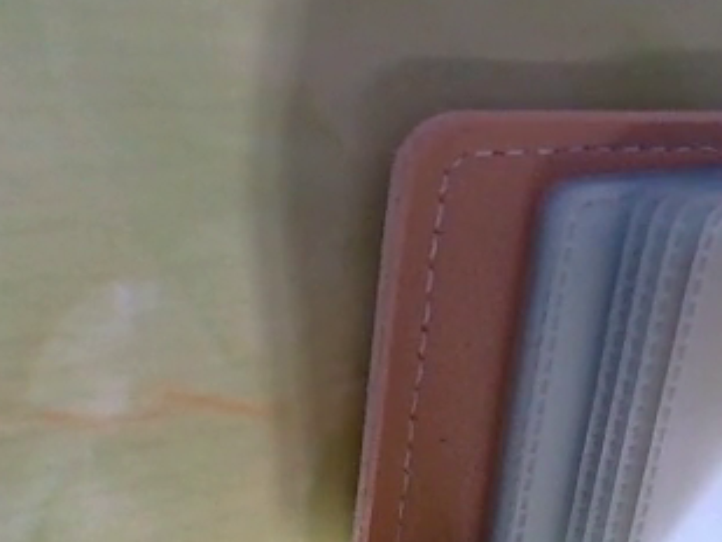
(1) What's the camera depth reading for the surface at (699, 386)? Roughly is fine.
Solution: ~8 centimeters
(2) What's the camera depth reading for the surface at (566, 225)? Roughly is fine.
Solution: ~8 centimeters
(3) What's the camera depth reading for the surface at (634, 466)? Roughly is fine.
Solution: ~9 centimeters
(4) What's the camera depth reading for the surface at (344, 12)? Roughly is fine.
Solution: ~7 centimeters
